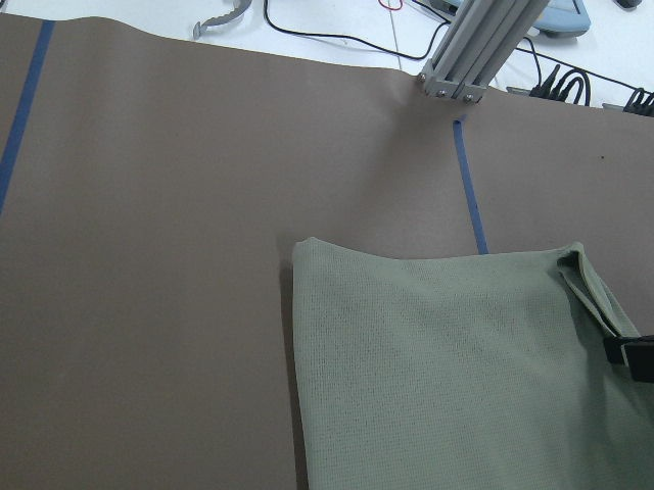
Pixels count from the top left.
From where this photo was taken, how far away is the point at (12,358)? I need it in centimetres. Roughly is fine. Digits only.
30
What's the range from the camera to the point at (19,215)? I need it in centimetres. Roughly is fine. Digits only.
34
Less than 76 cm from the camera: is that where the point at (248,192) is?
yep
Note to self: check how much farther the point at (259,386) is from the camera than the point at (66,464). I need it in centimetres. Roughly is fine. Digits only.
5
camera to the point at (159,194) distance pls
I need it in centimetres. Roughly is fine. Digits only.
38
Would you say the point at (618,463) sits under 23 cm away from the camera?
nope
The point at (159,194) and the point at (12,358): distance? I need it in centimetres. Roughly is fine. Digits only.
15
